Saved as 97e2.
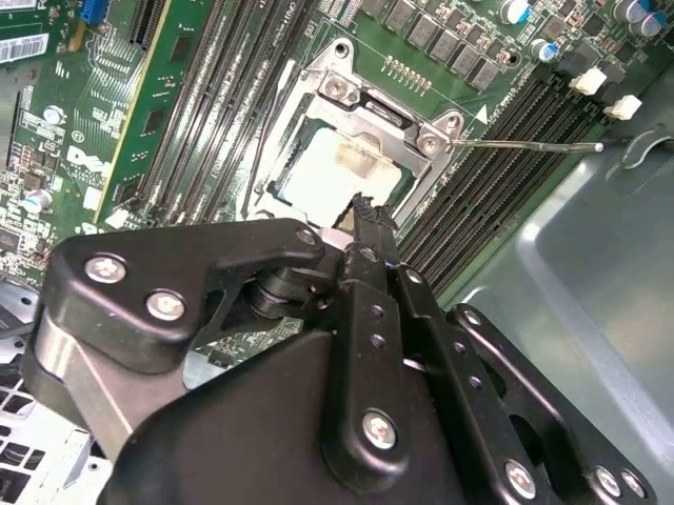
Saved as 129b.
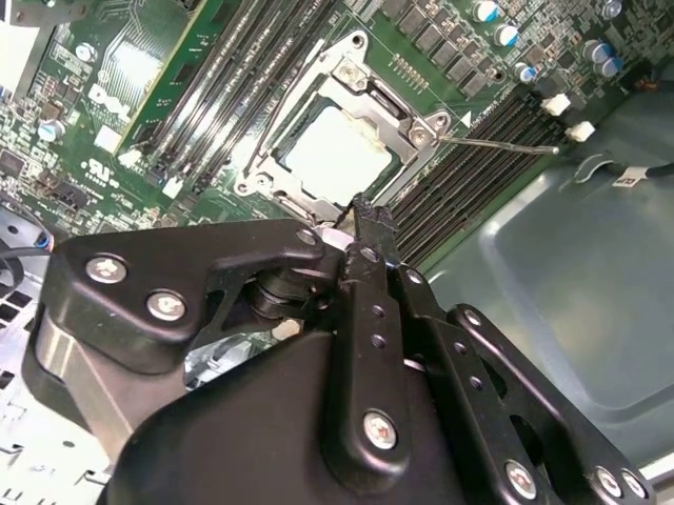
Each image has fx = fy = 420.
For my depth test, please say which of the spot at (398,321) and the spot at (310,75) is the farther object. the spot at (310,75)
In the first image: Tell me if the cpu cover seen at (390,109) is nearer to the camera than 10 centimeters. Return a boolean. false
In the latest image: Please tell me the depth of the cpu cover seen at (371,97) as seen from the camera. about 19.6 centimeters
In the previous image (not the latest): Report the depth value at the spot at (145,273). about 7.3 centimeters
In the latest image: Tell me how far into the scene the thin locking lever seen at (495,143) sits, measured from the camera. about 20.9 centimeters
